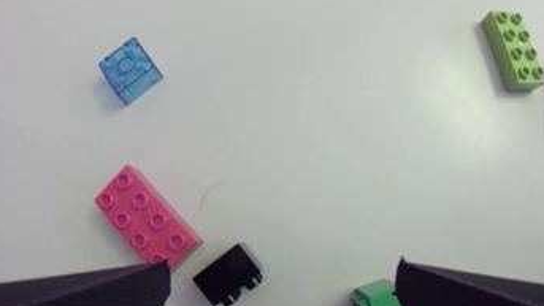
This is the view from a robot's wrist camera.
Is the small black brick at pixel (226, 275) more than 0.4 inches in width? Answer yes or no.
yes

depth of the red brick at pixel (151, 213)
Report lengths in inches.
The red brick at pixel (151, 213) is at a depth of 7.6 inches.

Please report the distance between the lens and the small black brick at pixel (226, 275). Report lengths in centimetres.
Measured from the camera, the small black brick at pixel (226, 275) is 17.7 centimetres away.

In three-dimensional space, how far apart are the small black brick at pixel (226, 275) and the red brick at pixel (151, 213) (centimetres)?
Taking depth into account, the small black brick at pixel (226, 275) and the red brick at pixel (151, 213) are 5.6 centimetres apart.

